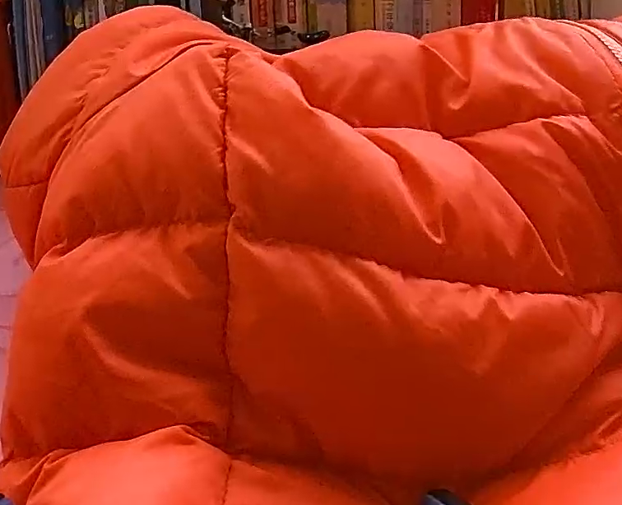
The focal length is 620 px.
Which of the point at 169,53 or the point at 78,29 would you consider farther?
the point at 78,29

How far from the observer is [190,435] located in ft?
0.430

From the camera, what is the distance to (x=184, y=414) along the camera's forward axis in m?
0.133

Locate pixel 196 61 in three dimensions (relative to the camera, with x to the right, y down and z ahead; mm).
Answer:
(-29, -52, 158)

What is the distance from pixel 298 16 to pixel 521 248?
0.350m

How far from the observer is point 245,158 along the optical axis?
0.141 m

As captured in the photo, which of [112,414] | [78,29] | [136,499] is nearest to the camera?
[136,499]

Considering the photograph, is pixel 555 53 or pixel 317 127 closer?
pixel 317 127

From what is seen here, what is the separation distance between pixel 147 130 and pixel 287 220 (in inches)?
1.67

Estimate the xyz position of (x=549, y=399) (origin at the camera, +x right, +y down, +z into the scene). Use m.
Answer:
(0.062, 0.035, 0.147)

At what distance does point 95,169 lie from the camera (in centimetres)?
14.5

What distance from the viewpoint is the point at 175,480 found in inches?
4.66

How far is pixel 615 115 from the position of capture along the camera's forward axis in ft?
0.554

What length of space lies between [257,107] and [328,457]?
86 millimetres

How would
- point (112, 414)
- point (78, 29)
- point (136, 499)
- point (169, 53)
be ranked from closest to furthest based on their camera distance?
point (136, 499) < point (112, 414) < point (169, 53) < point (78, 29)

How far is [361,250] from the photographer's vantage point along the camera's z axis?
0.465ft

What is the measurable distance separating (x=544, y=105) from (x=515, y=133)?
15 millimetres

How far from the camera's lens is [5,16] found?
1.205ft

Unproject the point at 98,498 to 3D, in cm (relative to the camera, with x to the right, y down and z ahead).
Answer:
(-4.4, 5.0, 11.4)

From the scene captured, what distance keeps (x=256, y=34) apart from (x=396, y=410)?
1.214 ft

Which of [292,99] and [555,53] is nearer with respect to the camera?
[292,99]

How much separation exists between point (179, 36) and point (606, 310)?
15.0 cm

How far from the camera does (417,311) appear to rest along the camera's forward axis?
0.139 m
